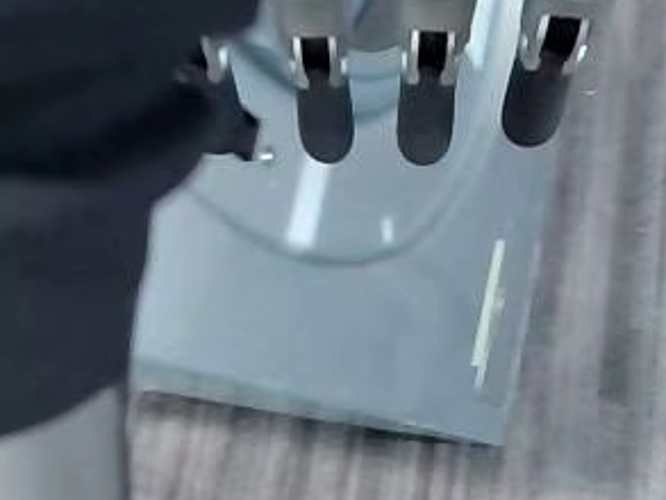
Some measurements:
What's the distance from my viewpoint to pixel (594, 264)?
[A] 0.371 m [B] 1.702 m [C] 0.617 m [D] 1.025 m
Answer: C
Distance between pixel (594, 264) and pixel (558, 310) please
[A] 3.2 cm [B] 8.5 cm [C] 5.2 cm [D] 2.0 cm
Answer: C
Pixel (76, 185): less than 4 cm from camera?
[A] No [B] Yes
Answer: A
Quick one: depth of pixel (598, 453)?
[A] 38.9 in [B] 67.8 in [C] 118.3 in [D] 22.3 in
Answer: D
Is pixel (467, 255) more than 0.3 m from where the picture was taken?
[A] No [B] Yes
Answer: B
